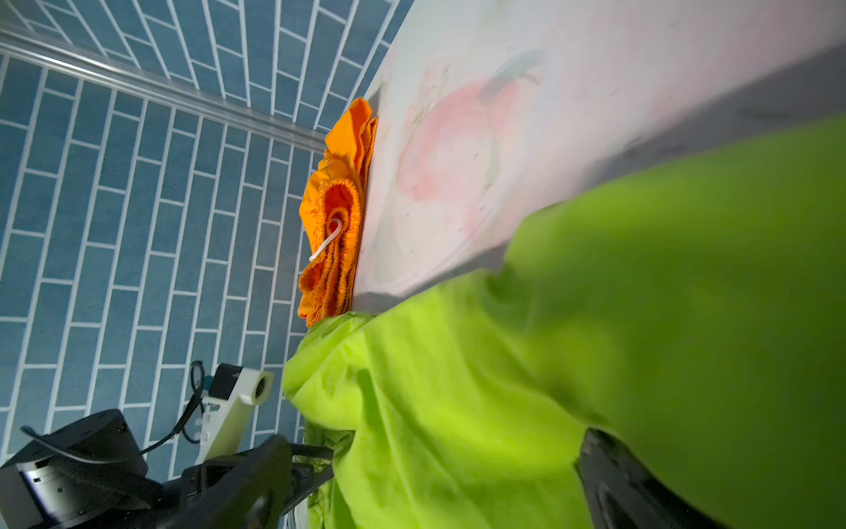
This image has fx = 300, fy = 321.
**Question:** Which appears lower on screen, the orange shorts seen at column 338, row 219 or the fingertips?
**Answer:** the fingertips

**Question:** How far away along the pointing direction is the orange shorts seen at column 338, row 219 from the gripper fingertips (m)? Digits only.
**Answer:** 0.320

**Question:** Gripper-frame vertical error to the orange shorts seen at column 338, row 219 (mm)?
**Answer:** down 30

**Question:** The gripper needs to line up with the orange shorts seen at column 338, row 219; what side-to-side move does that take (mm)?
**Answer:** left 116

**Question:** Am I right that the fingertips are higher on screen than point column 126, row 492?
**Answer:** yes

